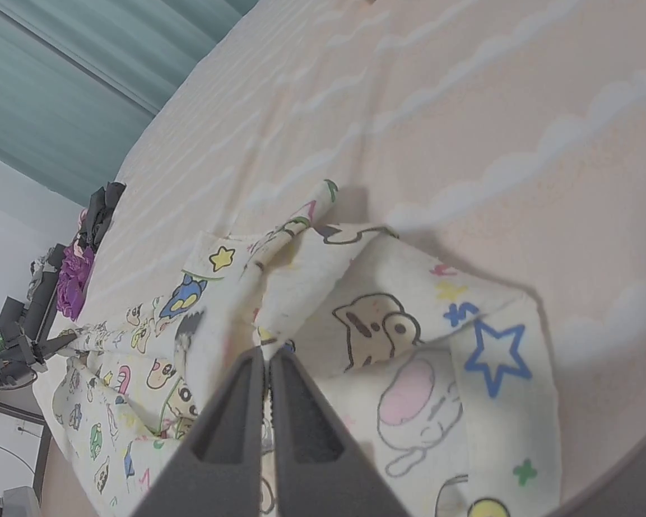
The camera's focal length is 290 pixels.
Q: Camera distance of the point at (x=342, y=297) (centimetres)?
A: Close to 12.0 centimetres.
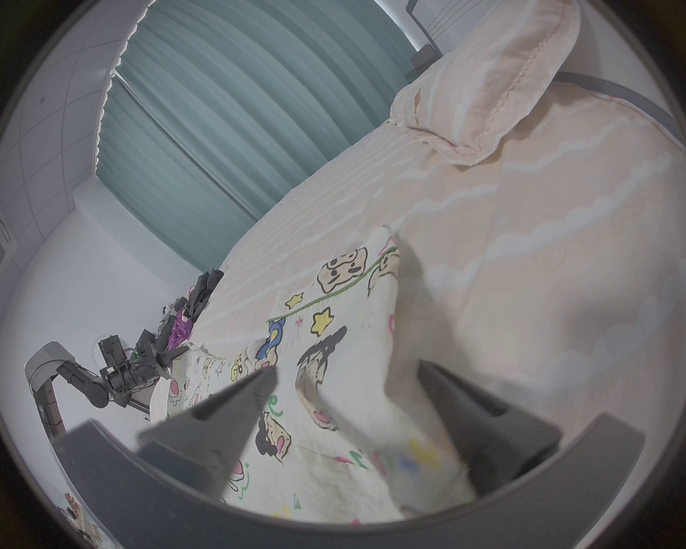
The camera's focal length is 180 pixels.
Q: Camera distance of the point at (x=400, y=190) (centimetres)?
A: Close to 20.2 centimetres.
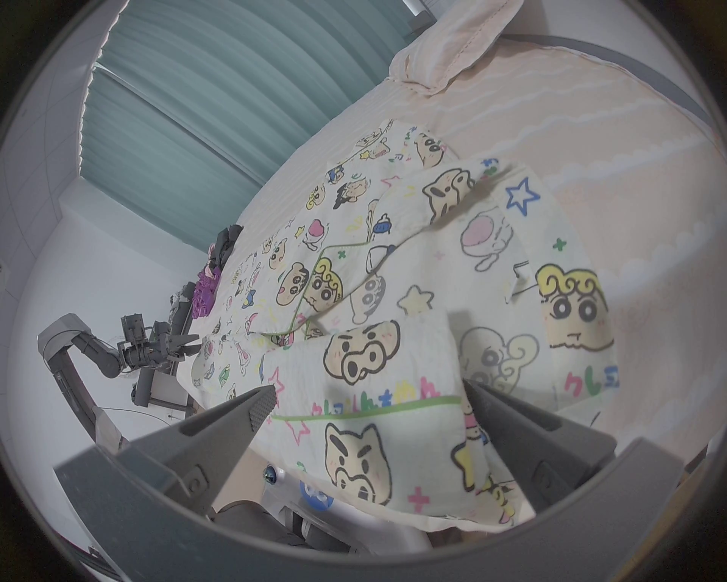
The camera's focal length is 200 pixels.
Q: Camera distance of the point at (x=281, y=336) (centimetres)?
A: Close to 19.9 centimetres.
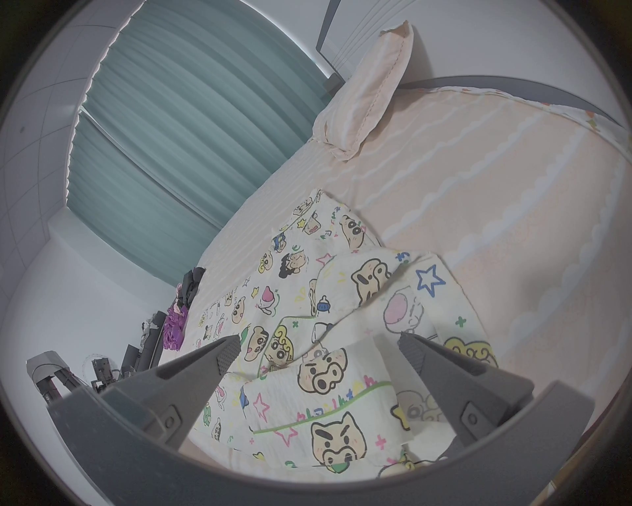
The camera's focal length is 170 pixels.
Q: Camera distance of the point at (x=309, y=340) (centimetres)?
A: Close to 16.9 centimetres.
